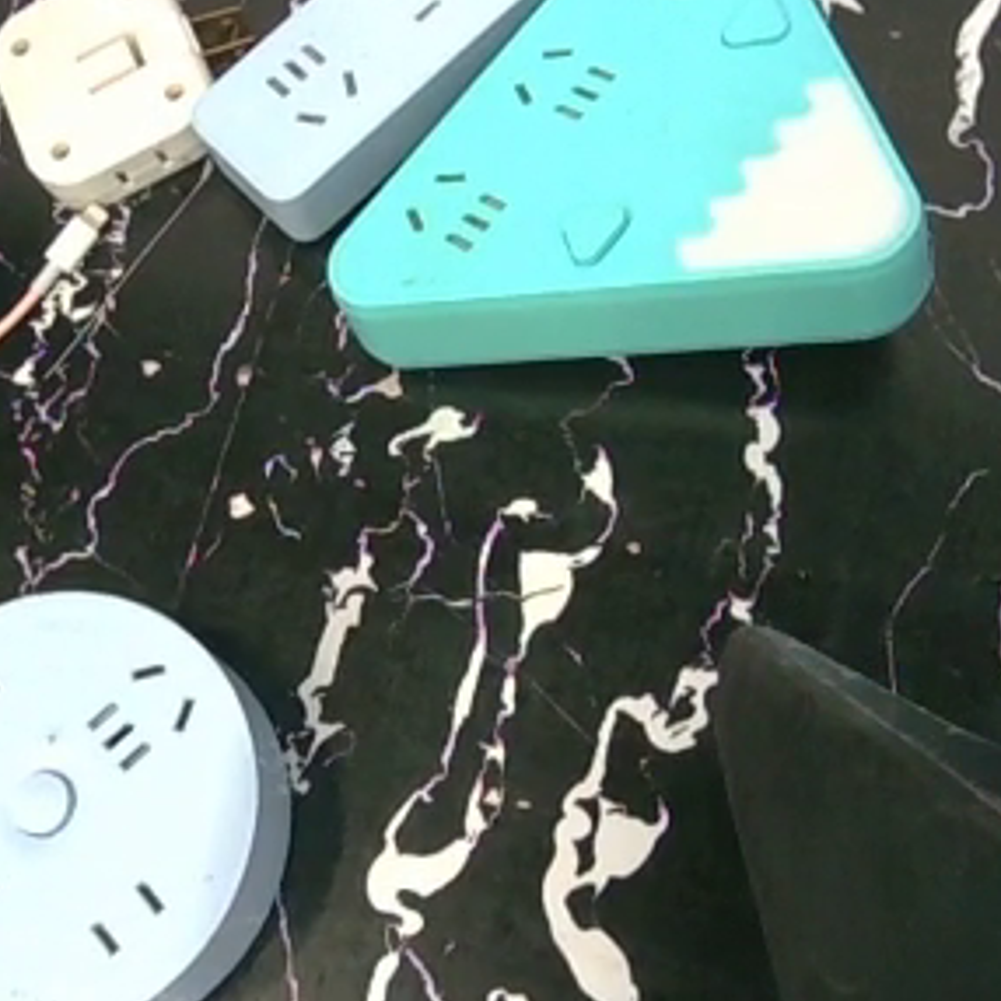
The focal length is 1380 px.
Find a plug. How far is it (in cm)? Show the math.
Location: (96, 68)
Endpoints: (14, 131), (199, 39)
Apparent size = √((199 − 14)² + (131 − 39)²) = 207 px
Actual size ≈ 5.8 cm
Distance = focal length × actual size ÷ apparent size = 1380 × 5.8 ÷ 207 = 38.7 cm
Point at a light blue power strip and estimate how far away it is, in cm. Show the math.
Location: (673, 173)
Endpoints: (356, 328), (846, 64)
Apparent size = √((846 − 356)² + (328 − 64)²) = 557 px
Actual size ≈ 12.6 cm
Distance = focal length × actual size ÷ apparent size = 1380 × 12.6 ÷ 557 = 31.2 cm
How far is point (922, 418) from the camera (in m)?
0.322
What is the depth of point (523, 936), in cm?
30.6
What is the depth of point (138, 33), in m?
0.389
